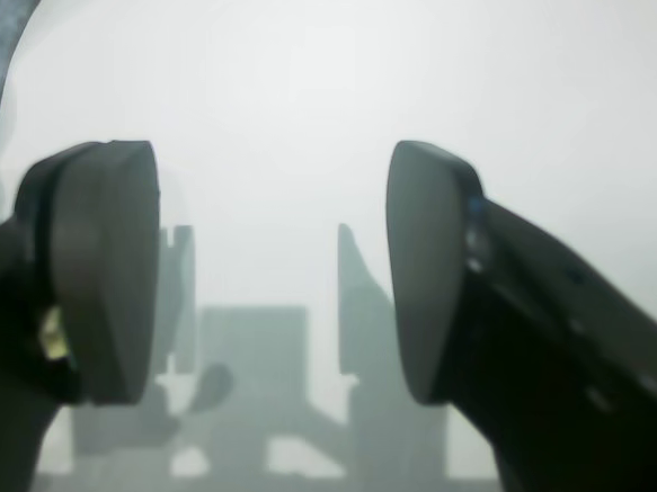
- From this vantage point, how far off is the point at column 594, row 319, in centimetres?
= 6.8
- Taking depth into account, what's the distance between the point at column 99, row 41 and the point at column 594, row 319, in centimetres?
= 16.6
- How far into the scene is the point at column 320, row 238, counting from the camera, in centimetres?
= 19.3
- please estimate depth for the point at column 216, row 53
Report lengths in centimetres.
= 18.4
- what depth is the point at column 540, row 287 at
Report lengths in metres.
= 0.073
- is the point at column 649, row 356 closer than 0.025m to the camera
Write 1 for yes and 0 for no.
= 0
